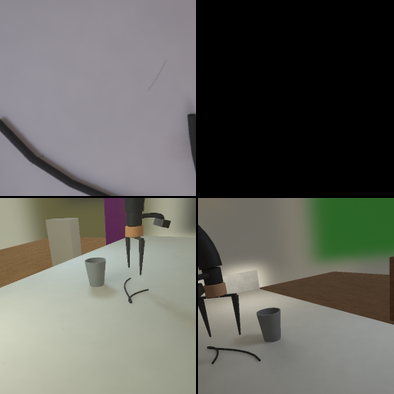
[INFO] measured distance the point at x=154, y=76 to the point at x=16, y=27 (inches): 3.7
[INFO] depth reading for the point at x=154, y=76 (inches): 7.9
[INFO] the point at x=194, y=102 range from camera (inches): 7.9
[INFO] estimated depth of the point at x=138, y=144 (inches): 8.4
